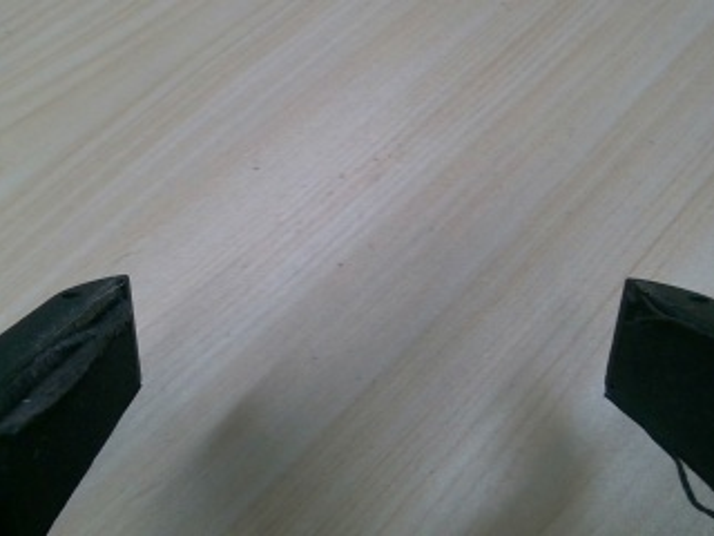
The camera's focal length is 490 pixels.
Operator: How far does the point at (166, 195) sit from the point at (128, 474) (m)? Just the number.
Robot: 0.077
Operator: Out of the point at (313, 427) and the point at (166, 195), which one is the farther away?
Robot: point at (166, 195)
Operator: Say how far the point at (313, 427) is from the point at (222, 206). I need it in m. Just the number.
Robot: 0.068
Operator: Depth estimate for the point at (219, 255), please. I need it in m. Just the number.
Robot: 0.132
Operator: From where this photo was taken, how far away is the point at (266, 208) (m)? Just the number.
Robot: 0.138
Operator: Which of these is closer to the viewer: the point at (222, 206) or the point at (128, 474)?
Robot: point at (128, 474)
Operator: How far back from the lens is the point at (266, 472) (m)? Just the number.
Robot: 0.108
